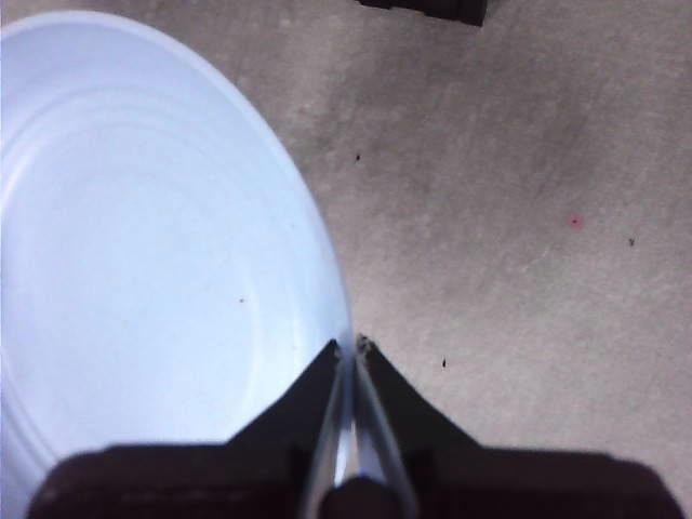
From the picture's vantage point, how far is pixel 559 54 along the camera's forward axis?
329 mm

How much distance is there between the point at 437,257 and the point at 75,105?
0.807 ft

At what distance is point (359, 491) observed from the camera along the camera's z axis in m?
0.080

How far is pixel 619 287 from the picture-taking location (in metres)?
0.323

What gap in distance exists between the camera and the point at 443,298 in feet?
1.160

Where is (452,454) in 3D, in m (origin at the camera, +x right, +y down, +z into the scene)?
(0.012, 0.024, 0.058)

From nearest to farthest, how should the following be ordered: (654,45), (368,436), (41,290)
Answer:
(368,436), (41,290), (654,45)

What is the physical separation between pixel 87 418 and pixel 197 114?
0.130 m

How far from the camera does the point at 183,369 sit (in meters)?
0.183

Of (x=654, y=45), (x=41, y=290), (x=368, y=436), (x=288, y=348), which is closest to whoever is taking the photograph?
(x=368, y=436)

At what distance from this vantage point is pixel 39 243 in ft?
0.624

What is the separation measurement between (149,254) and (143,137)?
4.2 centimetres

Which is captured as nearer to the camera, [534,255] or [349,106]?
[534,255]

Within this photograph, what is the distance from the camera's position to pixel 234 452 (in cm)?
5.8

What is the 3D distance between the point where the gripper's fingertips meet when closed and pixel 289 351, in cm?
4.4

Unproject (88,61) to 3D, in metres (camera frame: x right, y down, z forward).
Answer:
(-0.092, -0.068, 0.169)

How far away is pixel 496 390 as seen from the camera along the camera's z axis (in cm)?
34.5

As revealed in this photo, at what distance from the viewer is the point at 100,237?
18.3cm

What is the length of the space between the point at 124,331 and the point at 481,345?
0.242 meters

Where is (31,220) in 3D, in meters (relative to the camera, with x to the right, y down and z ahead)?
(-0.125, -0.015, 0.189)

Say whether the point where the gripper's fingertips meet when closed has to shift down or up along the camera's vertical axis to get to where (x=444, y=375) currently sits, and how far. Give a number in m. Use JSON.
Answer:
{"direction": "down", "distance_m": 0.060}

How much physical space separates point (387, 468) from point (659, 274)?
30.3 cm

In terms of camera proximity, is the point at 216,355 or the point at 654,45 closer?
the point at 216,355

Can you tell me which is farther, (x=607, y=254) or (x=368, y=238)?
(x=368, y=238)

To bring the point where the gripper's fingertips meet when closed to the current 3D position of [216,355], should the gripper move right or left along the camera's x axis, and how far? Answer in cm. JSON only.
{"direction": "left", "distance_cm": 5.0}

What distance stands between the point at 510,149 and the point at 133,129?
251 mm

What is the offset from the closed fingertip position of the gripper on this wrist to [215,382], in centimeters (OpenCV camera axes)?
(-5.1, 2.0, 4.7)
